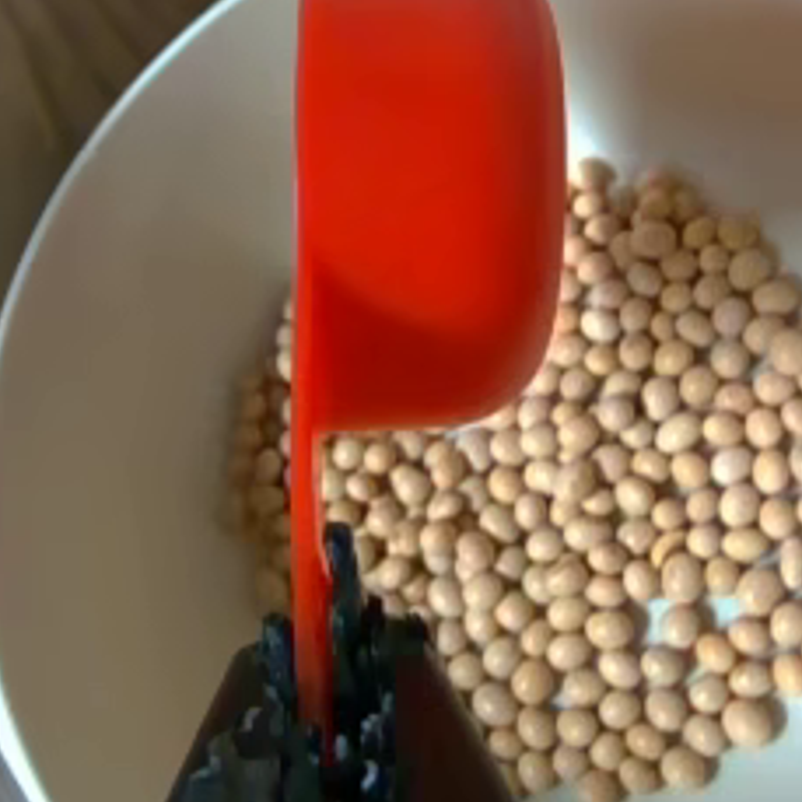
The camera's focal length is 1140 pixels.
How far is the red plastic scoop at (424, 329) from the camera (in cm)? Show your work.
True span ≈ 2.6 cm
Edge pixels: (296, 326), (548, 332)
Span in pixels = sqrt((548 - 296)^2 + (332 - 326)^2) = 252 px
Depth = focal length * true span / span in pixels = 1140 * 2.6 / 252 = 11.8 cm
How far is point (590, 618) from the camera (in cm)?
19.4
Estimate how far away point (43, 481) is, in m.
0.198
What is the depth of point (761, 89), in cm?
17.5
